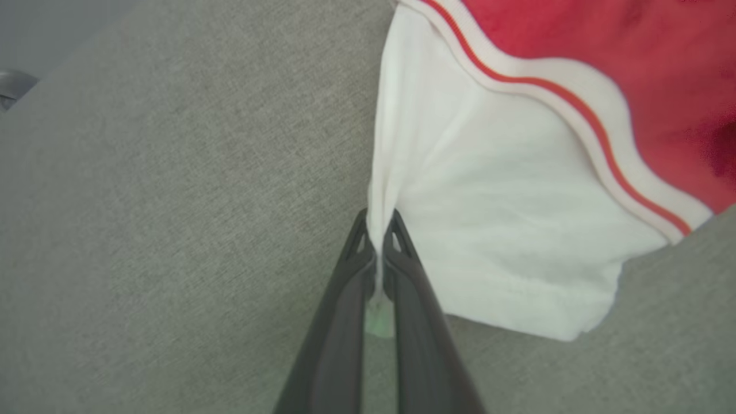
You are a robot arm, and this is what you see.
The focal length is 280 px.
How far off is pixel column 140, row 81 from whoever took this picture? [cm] 15.0 centimetres.
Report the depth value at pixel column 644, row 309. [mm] 109 millimetres or so.
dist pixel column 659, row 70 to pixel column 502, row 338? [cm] About 13.3 centimetres.
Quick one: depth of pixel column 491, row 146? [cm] That's 11.9 centimetres.
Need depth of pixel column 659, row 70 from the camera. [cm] Somewhere near 11.3 centimetres.
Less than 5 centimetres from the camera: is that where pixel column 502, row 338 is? no
